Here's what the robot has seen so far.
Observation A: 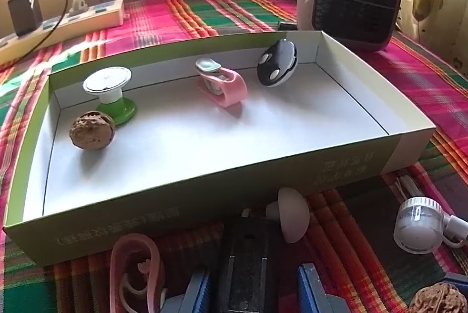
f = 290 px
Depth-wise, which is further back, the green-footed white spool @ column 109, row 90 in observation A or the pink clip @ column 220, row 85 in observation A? the pink clip
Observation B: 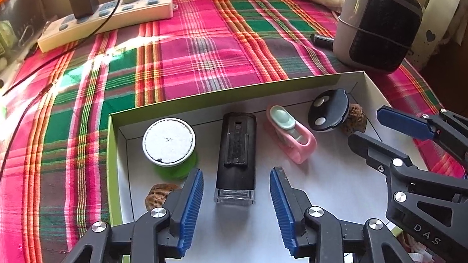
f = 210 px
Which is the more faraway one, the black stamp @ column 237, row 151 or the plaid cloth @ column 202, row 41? the plaid cloth
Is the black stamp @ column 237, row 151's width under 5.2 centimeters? yes
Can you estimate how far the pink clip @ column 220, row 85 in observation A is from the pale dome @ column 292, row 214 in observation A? 11.2 centimeters
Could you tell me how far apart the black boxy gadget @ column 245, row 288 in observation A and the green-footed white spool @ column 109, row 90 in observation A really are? 14.6 centimeters
